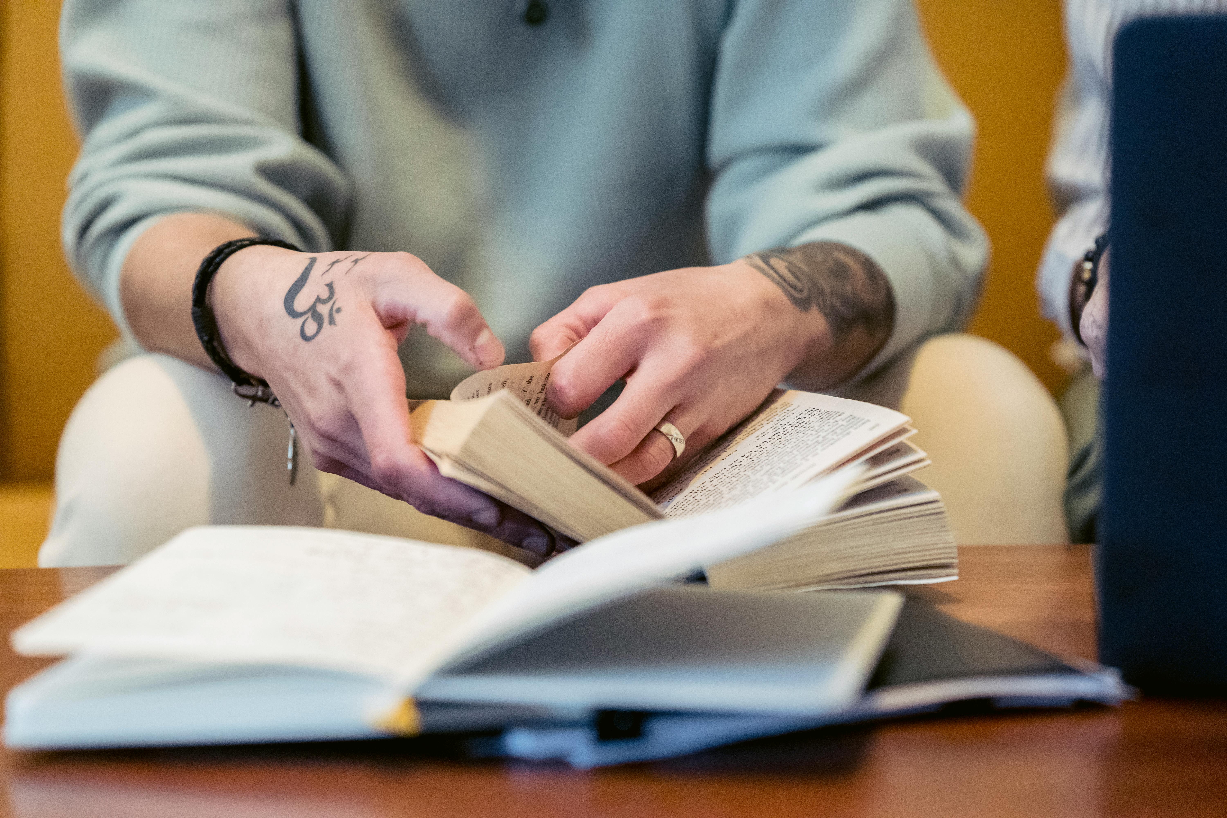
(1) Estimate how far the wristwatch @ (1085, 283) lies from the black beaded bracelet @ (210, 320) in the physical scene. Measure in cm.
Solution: About 44.8 cm
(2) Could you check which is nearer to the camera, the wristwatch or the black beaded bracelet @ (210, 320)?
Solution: The black beaded bracelet
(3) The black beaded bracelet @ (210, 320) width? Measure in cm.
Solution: About 7.5 cm
